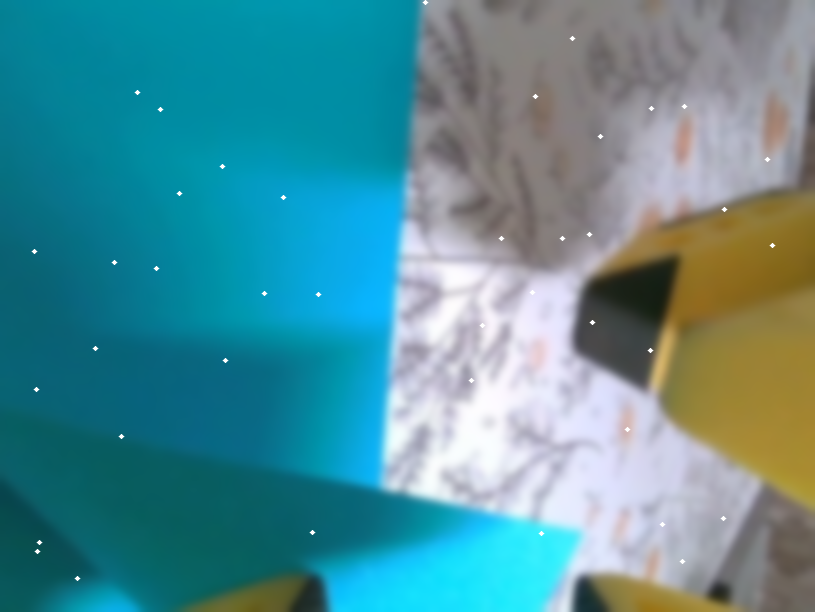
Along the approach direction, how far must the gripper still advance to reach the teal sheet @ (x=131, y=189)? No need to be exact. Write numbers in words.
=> Twenty-four millimetres
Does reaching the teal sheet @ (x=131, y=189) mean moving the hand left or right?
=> Left
